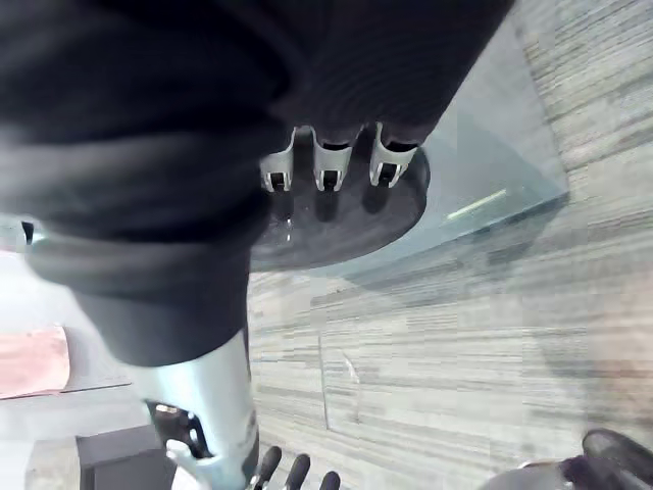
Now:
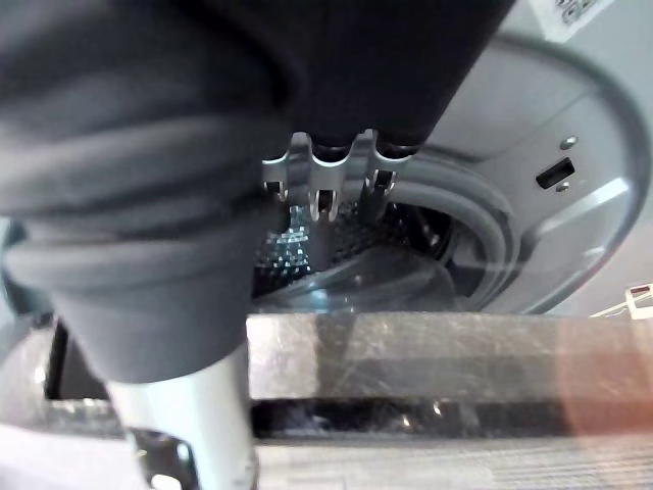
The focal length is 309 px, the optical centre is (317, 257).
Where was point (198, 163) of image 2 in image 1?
on the gripper
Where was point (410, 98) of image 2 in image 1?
on the gripper
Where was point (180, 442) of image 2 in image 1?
moved
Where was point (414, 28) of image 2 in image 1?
on the gripper
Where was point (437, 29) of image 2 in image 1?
on the gripper
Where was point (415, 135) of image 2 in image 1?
on the gripper
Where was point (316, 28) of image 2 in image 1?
on the gripper
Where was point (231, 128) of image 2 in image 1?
on the gripper
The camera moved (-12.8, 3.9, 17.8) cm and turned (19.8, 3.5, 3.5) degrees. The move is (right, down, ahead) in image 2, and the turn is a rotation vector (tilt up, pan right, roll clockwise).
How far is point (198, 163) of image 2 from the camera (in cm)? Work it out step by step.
In image 1: it moves with the camera, so can't triangulate
Depth ≈ 4.9 cm
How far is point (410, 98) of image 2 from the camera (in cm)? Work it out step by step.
In image 1: it moves with the camera, so can't triangulate
Depth ≈ 6.2 cm
